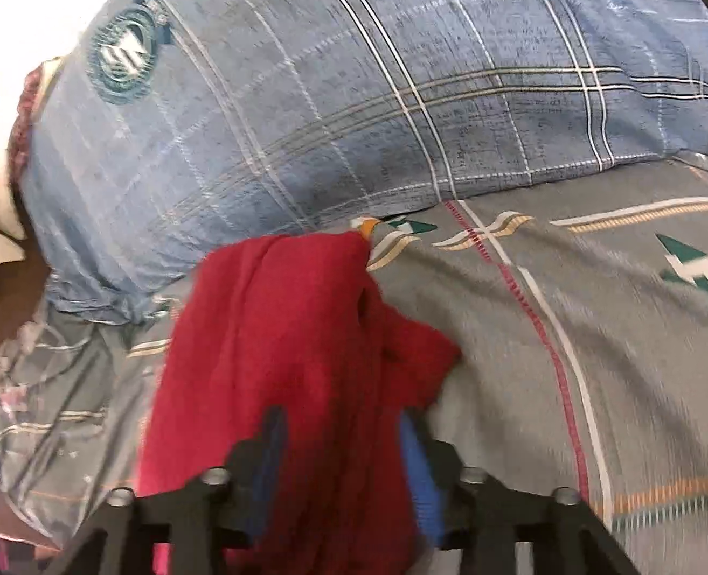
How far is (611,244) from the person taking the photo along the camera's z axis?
0.161 metres

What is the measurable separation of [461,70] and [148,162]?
357 millimetres

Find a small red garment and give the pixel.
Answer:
(287,335)

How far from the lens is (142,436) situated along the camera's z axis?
0.293 metres

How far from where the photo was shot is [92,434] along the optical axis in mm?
362

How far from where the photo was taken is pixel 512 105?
0.706 ft

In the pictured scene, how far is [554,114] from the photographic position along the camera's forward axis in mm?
206

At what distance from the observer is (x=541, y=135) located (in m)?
0.222

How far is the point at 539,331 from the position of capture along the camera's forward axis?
6.11 inches

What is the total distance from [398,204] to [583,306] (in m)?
0.198

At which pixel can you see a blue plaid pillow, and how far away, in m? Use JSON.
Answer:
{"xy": [331, 119], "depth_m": 0.268}

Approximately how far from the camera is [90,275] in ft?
1.492

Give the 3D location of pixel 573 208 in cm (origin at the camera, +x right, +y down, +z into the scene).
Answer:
(16.2, -6.3, 20.3)

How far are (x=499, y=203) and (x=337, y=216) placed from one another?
16.4 centimetres

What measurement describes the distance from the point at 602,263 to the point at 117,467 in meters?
0.521

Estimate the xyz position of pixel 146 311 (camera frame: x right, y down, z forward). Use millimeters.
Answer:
(-368, 35, 505)

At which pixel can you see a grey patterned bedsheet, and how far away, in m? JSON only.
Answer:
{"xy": [573, 335], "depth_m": 0.143}

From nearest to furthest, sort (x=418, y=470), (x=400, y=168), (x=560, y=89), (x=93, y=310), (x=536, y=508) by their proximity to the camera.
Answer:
(x=536, y=508) < (x=418, y=470) < (x=560, y=89) < (x=400, y=168) < (x=93, y=310)

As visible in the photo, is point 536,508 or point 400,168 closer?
point 536,508

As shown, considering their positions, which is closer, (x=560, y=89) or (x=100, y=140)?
(x=560, y=89)
